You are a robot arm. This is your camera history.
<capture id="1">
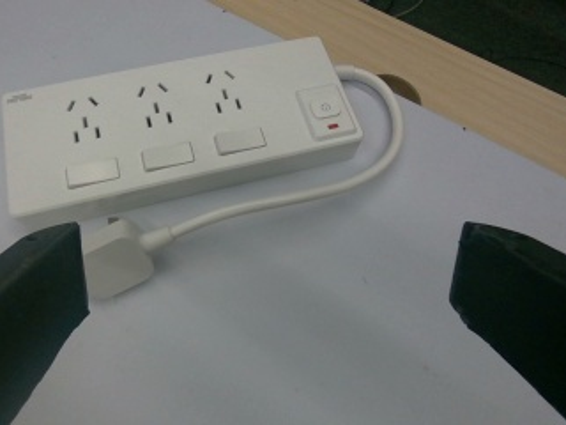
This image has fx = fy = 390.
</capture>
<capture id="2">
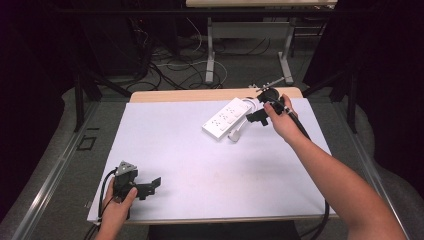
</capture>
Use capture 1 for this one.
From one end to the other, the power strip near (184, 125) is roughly 21 centimeters.
